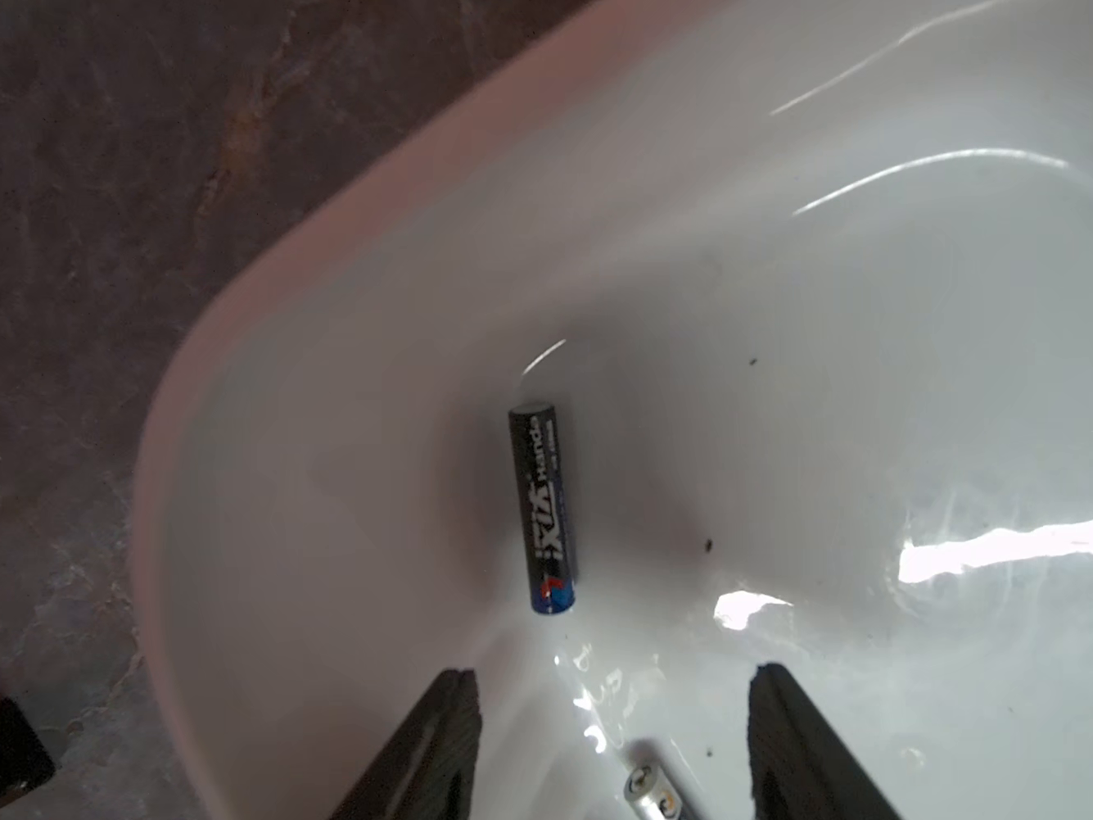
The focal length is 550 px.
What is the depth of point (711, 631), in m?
0.119
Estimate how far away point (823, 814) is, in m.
0.064
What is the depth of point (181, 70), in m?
0.130
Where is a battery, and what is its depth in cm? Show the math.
Location: (532, 420)
Edge pixels: (530, 403), (557, 612)
Size in pixels = sqrt((557 - 530)**2 + (612 - 403)**2) = 211 px
Physical size ~ 4.3 cm
Distance from the camera = focal length * physical size / size in pixels = 550 * 4.3 / 211 = 11.2 cm
